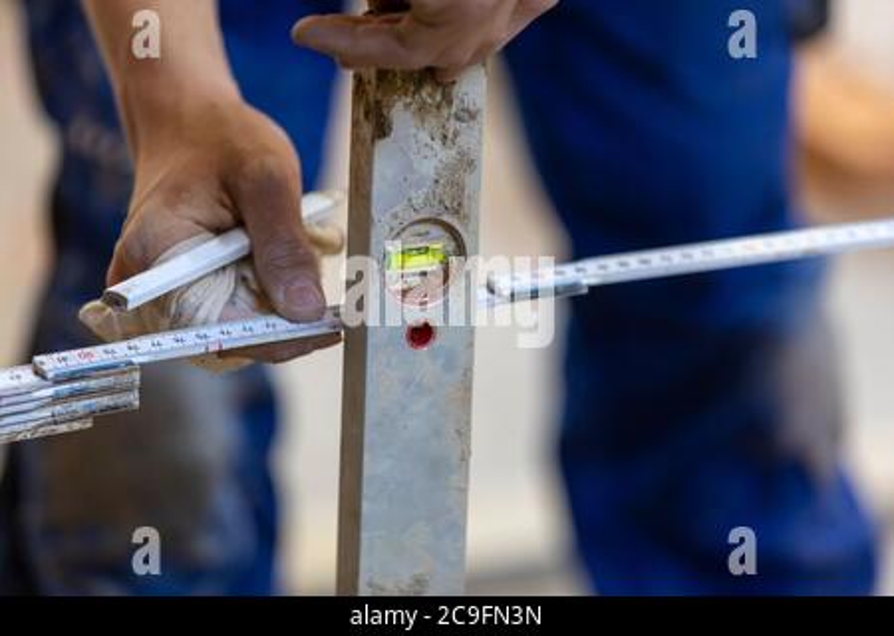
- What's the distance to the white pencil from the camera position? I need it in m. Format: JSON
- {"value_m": 1.40}
